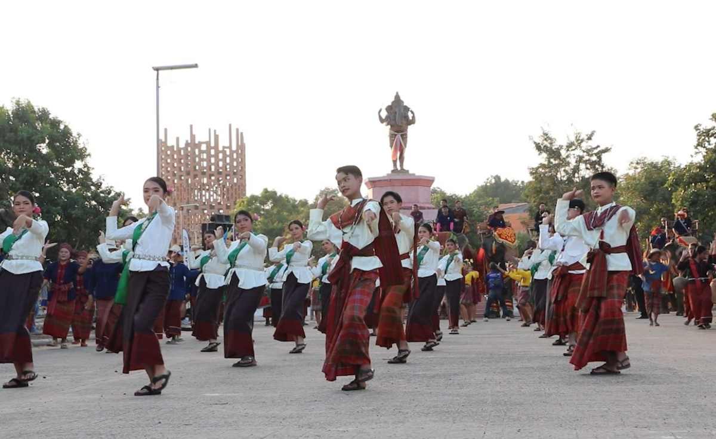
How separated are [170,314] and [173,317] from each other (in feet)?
0.28

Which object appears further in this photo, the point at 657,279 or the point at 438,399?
the point at 657,279

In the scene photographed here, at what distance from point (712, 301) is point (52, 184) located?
78.9 feet

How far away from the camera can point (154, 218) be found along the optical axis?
9953 millimetres

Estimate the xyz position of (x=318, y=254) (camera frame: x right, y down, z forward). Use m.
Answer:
(-2.41, 2.13, 67.25)

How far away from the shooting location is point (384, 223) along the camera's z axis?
1024 cm

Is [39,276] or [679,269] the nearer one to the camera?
[39,276]

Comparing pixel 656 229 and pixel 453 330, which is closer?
pixel 453 330

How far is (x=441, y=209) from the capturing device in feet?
119

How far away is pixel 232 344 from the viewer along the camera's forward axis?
13.0 meters

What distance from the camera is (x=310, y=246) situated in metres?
17.1

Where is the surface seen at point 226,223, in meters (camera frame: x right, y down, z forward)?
(-3.26, 0.10, 27.02)

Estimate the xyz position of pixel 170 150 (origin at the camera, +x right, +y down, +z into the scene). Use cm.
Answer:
(-1172, -429, 6819)

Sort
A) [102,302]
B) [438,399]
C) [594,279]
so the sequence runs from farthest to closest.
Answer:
1. [102,302]
2. [594,279]
3. [438,399]

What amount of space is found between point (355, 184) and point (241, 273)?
386cm

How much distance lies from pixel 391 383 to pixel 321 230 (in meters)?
1.58

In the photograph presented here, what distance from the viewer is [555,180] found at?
206 ft

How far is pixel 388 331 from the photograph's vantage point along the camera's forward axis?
12695 mm

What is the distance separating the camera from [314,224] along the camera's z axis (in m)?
10.4

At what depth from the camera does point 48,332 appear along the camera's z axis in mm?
19016

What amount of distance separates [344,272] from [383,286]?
585 millimetres

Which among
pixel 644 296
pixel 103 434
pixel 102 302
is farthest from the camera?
pixel 644 296

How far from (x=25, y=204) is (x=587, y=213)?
5.65 m
